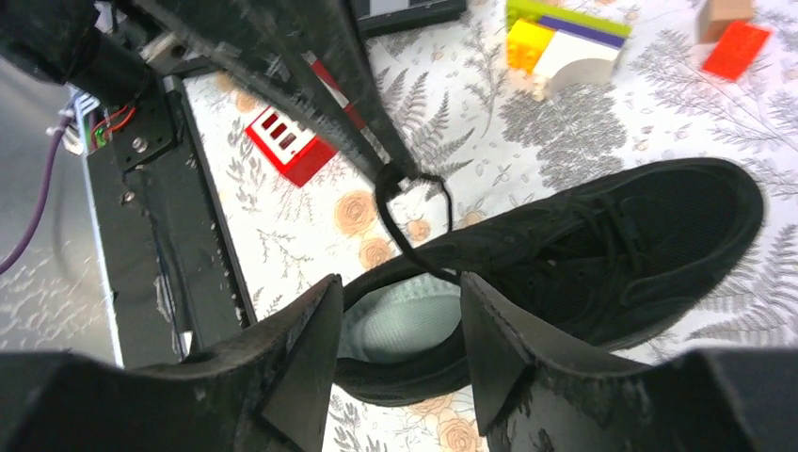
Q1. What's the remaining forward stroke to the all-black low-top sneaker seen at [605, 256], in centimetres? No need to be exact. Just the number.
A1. 4

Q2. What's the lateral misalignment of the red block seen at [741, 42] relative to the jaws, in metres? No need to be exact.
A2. right: 0.23

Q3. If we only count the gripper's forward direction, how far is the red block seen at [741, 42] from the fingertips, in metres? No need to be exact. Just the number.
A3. 0.19

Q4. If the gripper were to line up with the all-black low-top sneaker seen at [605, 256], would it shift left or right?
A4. right

